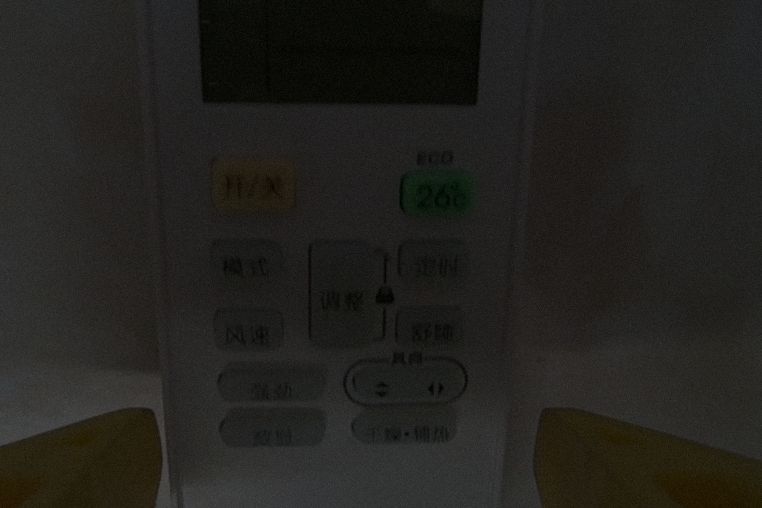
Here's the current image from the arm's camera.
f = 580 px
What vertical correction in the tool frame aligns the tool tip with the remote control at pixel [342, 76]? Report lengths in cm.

Roughly 5.5 cm up.

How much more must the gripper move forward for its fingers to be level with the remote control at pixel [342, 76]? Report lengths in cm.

1.1 cm more.

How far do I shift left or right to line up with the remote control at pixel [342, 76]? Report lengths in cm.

About 0.1 cm to the left.

